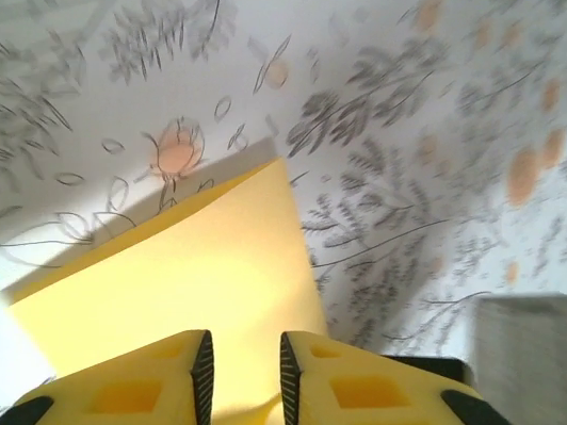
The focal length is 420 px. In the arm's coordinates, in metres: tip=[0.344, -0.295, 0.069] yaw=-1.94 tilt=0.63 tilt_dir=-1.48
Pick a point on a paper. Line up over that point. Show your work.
Paper: pixel (220, 265)
Going straight down, the gripper lands at: (156, 276)
Error right in the image ≈ 0.024 m
Error up in the image ≈ -0.001 m
Image right, in the arm's axes = (cos(yaw), sin(yaw)) = (cos(-1.94), sin(-1.94)) = (-0.361, -0.933)
Image up, in the arm's axes = (-sin(yaw), cos(yaw)) = (0.933, -0.361)
Move = error right · image right + error up · image up = 0.024 · (-0.361, -0.933) + (-0.001) · (0.933, -0.361) = (-0.010, -0.022) m
New position = tip + move = (0.344, -0.295) + (-0.010, -0.022) = (0.334, -0.317) m
Length of the move = √((-0.010)² + (-0.022)²) = 0.024 m
Lined up already (within 0.02 m)? 0.024 ≥ 0.02, so no
